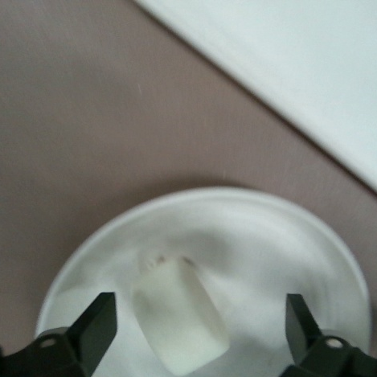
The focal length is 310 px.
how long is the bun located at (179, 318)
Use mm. 63
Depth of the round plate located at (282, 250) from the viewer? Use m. 0.194
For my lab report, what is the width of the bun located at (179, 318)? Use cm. 4.1
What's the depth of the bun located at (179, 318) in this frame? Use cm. 16.5
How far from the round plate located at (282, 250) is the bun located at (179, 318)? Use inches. 2.9
